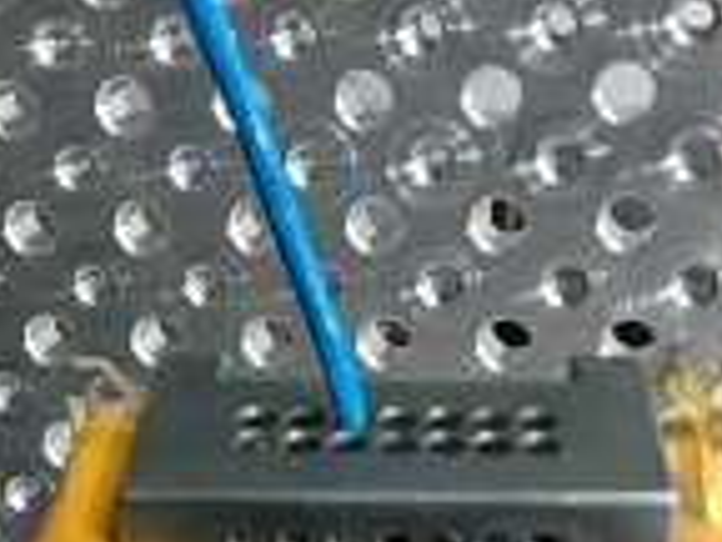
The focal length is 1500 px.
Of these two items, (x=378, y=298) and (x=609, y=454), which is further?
(x=378, y=298)

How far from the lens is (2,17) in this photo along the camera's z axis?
0.246 m

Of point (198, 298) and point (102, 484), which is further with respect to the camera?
point (198, 298)

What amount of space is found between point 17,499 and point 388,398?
0.545ft

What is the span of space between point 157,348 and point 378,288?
4.2 centimetres

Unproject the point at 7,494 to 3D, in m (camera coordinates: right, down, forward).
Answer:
(-0.065, 0.041, 0.277)

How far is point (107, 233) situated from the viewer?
0.254m

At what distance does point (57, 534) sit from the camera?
0.122 m

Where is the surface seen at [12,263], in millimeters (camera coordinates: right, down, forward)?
(-60, -1, 260)

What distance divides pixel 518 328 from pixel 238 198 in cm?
5.1

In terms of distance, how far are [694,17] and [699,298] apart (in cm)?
4.3

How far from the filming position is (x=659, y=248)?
232mm

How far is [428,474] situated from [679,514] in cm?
2.2

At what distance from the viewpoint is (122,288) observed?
256 millimetres

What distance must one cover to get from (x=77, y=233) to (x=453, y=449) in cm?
14.5

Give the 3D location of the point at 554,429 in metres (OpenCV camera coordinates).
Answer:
(0.016, 0.013, 0.124)

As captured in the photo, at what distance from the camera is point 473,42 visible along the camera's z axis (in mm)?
229

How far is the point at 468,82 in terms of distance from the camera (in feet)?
0.758

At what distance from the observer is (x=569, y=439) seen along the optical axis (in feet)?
0.400

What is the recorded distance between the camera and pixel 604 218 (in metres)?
0.233
